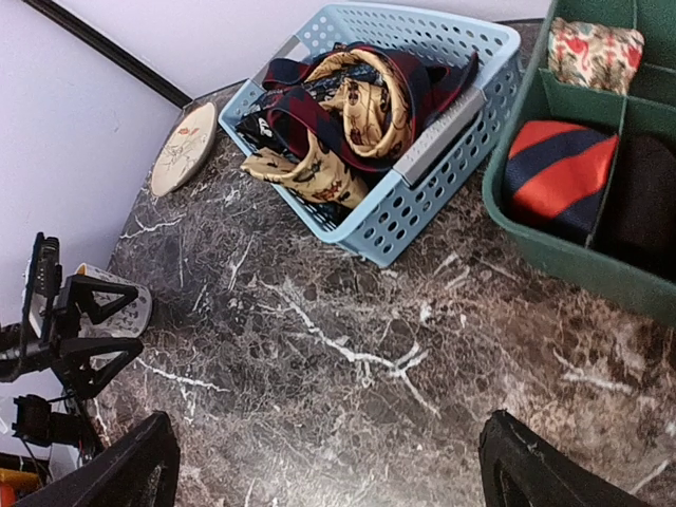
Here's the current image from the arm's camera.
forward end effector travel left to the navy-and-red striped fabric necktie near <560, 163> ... 10.6 centimetres
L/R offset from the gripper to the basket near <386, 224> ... right by 4.0 centimetres
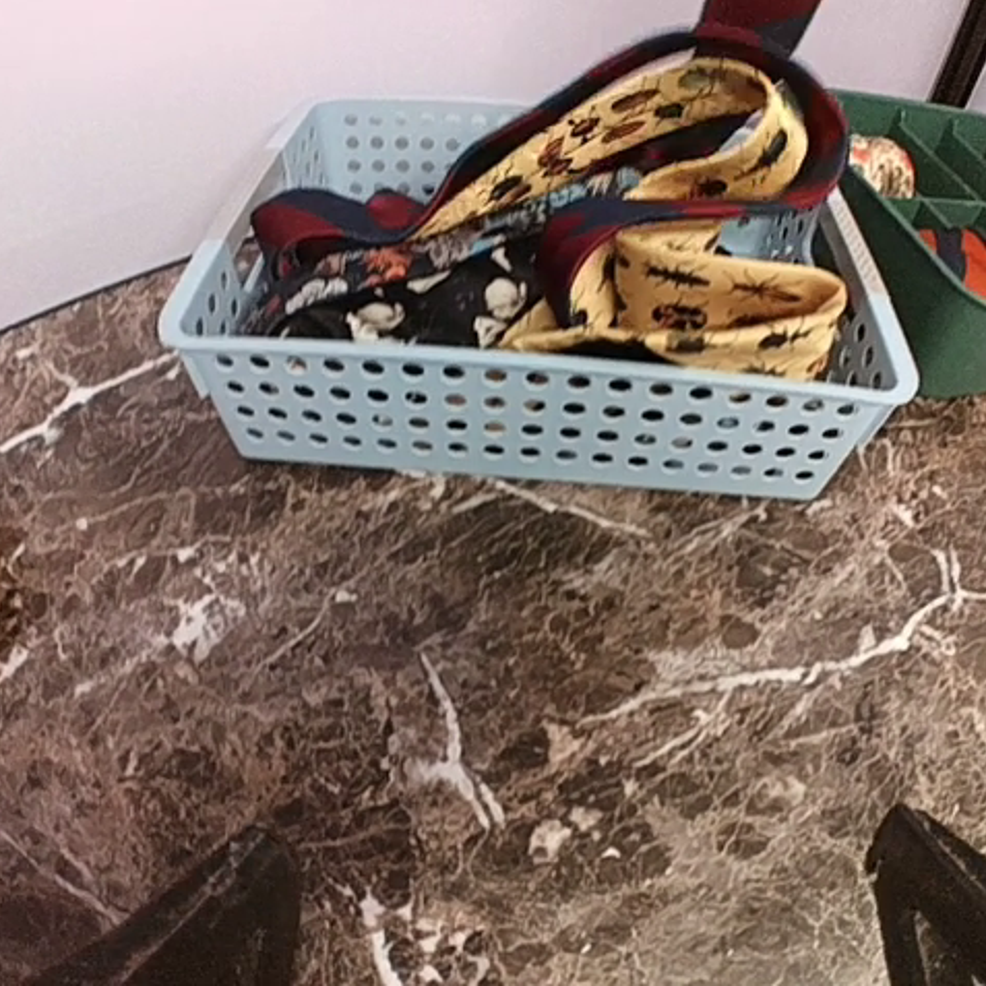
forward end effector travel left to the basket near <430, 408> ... 19.2 centimetres
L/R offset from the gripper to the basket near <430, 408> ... left by 5.7 centimetres
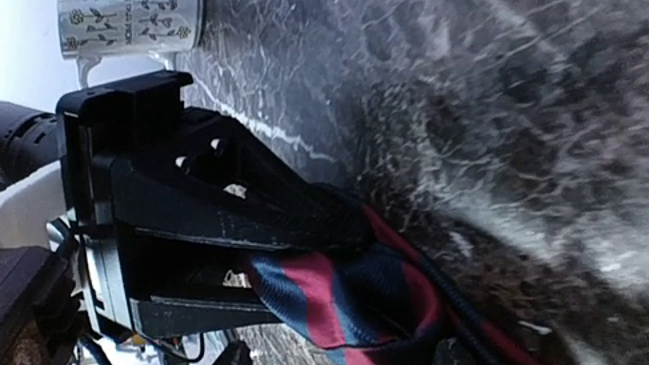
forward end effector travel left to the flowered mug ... 26.1 centimetres
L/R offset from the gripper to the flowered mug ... left by 16.7 centimetres
